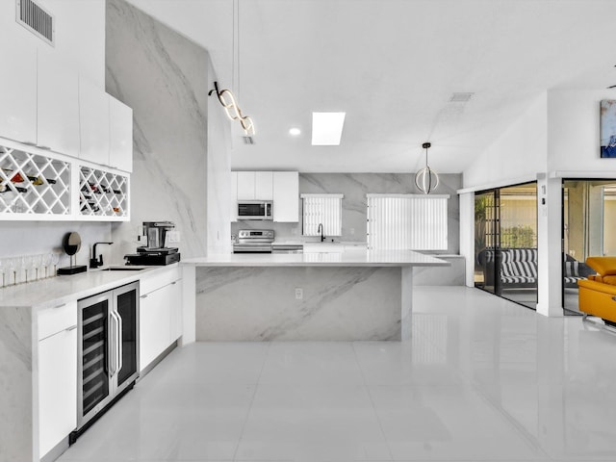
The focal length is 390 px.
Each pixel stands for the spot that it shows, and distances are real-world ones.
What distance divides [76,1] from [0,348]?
2.68m

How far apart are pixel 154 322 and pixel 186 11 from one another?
2947 mm

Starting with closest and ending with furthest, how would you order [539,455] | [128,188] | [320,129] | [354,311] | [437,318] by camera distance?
1. [539,455]
2. [128,188]
3. [354,311]
4. [437,318]
5. [320,129]

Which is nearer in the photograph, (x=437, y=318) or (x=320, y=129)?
(x=437, y=318)

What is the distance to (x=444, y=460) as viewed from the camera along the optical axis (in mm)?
2012

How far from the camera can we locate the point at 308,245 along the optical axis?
750 centimetres

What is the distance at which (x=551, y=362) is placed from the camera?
3.46 meters

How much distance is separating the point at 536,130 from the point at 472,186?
6.97 ft

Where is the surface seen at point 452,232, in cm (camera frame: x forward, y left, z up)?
(809, -304, -3)

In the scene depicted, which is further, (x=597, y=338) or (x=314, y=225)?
(x=314, y=225)

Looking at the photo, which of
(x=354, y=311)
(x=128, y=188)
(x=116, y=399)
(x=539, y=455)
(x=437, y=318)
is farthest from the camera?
(x=437, y=318)

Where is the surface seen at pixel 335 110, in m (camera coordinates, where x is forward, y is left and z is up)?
(5.55, -0.40, 1.74)

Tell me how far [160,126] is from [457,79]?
3.60 m

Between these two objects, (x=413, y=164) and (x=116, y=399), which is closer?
(x=116, y=399)

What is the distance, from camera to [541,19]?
3.81 m

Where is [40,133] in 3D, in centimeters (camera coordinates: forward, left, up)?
(231, 160, 58)

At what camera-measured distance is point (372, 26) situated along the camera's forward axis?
13.0 feet

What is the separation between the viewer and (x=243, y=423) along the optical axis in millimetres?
2387

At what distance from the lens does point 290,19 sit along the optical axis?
389 cm

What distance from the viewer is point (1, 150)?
6.88 ft

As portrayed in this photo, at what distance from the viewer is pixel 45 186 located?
2.48m

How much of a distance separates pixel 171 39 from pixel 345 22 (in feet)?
5.93

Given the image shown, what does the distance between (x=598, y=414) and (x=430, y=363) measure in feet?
4.02
